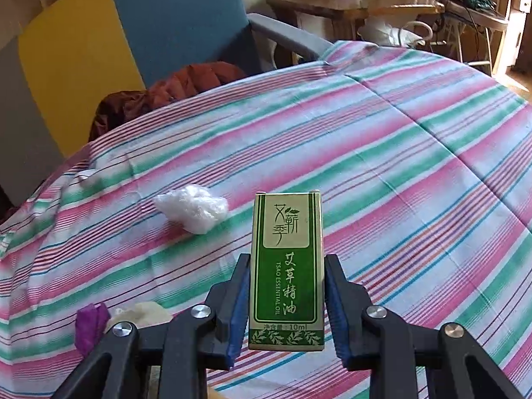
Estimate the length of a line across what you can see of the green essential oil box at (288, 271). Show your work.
True size: about 3.1 cm
Opposite edges: (250, 271), (323, 271)
Size in the image = 323 - 250 = 73 px
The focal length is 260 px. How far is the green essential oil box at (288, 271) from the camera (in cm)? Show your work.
Depth = focal length * true size / size in the image = 260 * 3.1 / 73 = 11.0 cm
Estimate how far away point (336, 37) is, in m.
0.668
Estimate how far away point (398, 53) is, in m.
0.426
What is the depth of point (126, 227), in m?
0.243
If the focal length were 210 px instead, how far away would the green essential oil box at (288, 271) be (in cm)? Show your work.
Depth = focal length * true size / size in the image = 210 * 3.1 / 73 = 8.9 cm
